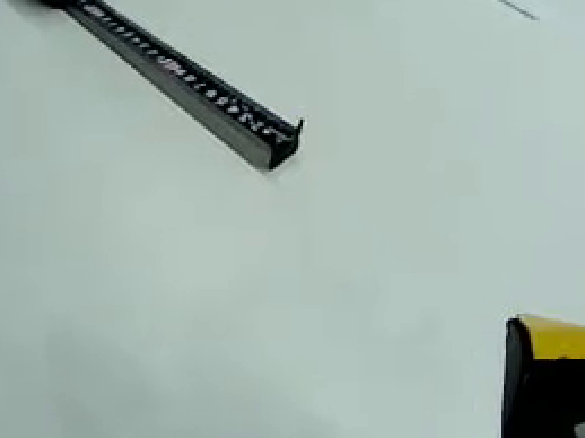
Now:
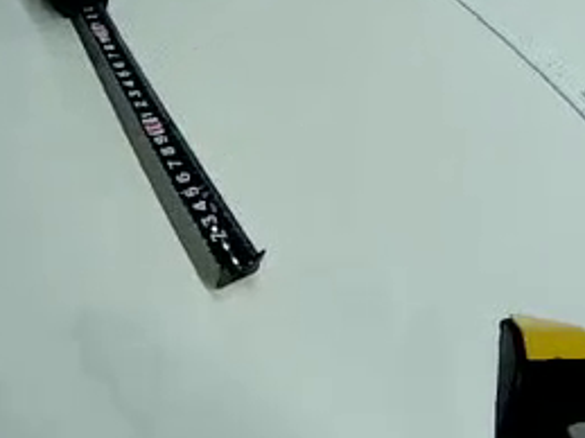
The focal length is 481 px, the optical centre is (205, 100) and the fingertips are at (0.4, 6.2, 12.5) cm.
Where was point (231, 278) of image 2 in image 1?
[278, 160]
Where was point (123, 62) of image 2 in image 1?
[123, 26]
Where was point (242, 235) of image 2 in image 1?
[278, 120]
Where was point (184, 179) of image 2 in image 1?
[211, 94]
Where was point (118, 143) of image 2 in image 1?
[141, 87]
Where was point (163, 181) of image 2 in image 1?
[194, 103]
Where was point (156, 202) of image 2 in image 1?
[193, 121]
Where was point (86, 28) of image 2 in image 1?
[79, 11]
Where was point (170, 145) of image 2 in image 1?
[190, 74]
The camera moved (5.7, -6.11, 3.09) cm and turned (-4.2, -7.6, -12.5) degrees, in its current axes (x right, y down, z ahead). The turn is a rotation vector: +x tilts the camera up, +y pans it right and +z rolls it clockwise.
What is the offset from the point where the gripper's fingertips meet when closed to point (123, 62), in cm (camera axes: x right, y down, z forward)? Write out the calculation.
Match in image 1: (123, 26)
Lens distortion: small
Corrected for the turn = (123, 26) rotated by (4.2, 7.6, 12.5) degrees = (208, -19)
Disparity in x = 208 - 123 = 85 px
Pixels from centre = 208 - 205 = 3 px
Depth = (focal length × move right - pixels from centre × move ahead) / disparity = (481 × 5.7 - 3 × 3.09) / 85 = (2741.7 - 9.27) / 85 = 2732.43 / 85 = 32.1 cm
Right of the camera = (x - centre x) × depth / focal length = (123 - 205) × 32.1 / 481 = -5.5 cm
Down from the camera = (y - centre y) × depth / focal length = (62 - 100) × 32.1 / 481 = -2.5 cm
From the fingertips = (right, down, depth) - fingertips = (-5.5, -2.5, 32.1) - (0.4, 6.2, 12.5) = (-5.9, -8.7, 19.6) cm
Between the fingers? no
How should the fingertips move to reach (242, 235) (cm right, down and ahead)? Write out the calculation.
Match in image 1: (278, 120)
Lens distortion: small
Corrected for the turn = (278, 120) rotated by (4.2, 7.6, 12.5) degrees = (342, 108)
Disparity in y = 108 - 235 = -127 px
Pixels from centre = 108 - 100 = 8 px
Depth = (focal length × move down - pixels from centre × move ahead) / disparity = (481 × (-6.11) - 8 × 3.09) / (-127) = (-2938.91 - 24.72) / (-127) = -2963.63 / (-127) = 23.3 cm
Right of the camera ≈ 1.9 cm
Down from the camera ≈ 6.8 cm
From the fingertips = (right, down, depth) - fingertips = (1.9, 6.8, 23.3) - (0.4, 6.2, 12.5) = (1.5, 0.6, 10.8) cm
Between the fingers? no
